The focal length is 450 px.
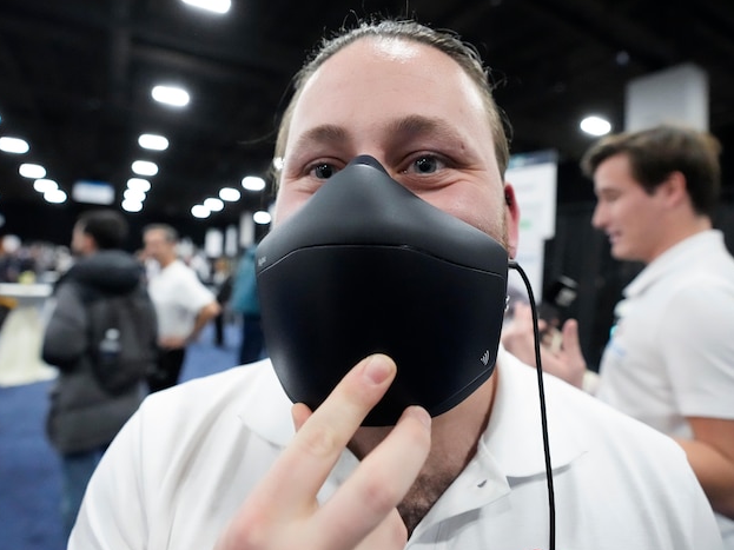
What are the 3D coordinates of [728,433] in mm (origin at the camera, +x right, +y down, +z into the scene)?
(799, 350, 1023)

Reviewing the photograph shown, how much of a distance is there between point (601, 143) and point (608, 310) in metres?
4.64

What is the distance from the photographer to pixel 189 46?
4684 mm

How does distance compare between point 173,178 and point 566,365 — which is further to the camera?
point 173,178

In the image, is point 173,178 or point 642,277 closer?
point 642,277

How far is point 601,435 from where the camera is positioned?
82cm

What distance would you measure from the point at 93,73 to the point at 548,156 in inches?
214

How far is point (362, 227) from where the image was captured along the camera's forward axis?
0.51 metres

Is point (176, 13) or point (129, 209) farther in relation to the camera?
point (176, 13)

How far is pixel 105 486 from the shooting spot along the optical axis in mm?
734

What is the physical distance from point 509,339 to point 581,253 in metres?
5.64

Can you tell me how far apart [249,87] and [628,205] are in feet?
17.3

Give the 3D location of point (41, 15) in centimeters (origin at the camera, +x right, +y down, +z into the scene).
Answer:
(-306, -244, 416)

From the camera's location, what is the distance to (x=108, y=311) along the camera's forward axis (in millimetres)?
2094

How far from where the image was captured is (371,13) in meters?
1.02

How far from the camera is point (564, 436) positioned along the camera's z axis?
80 centimetres

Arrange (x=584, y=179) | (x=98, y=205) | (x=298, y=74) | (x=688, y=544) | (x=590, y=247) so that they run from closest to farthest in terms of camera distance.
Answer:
(x=688, y=544) → (x=298, y=74) → (x=98, y=205) → (x=590, y=247) → (x=584, y=179)

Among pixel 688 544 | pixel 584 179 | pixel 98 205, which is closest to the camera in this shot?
pixel 688 544

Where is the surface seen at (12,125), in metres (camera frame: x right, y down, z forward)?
(-1.34, -0.57, 1.68)

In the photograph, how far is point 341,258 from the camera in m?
0.51

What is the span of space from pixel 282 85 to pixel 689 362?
17.1 ft

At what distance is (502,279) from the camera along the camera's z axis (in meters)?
0.61

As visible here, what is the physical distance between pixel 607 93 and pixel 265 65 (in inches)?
192
